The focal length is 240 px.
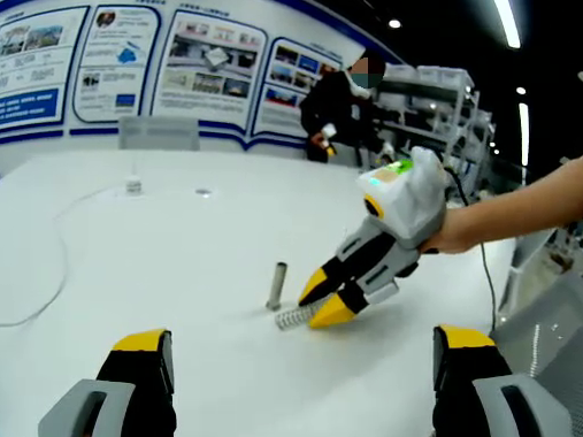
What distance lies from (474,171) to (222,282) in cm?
374.2

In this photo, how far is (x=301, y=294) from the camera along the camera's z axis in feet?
0.882

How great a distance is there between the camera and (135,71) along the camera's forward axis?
145.1cm

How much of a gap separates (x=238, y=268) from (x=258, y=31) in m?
2.440

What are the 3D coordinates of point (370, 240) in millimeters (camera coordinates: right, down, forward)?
(85, 24, 252)

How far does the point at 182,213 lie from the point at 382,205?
0.368 m

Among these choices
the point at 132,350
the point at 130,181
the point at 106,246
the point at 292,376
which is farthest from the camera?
the point at 130,181

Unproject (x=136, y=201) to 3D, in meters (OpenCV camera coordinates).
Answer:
(-0.318, -0.034, 0.425)

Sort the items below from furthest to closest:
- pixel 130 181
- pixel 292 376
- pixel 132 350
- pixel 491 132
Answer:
pixel 491 132 → pixel 130 181 → pixel 292 376 → pixel 132 350

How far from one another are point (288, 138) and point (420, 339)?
2.571m

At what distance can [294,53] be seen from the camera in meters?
2.150

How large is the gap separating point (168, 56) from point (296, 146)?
1687mm

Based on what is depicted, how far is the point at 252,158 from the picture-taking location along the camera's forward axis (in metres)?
1.113

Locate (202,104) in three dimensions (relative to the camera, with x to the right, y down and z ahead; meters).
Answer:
(-0.811, -1.036, 1.938)

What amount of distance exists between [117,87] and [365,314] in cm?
227.4

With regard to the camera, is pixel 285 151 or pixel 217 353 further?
pixel 285 151

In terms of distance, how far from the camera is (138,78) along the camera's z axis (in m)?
1.500

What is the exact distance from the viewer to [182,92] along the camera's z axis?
178.2cm

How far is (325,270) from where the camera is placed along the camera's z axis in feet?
0.867

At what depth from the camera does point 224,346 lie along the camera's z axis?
197 mm

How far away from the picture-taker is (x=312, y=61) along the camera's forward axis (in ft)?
7.501

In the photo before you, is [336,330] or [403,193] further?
[336,330]
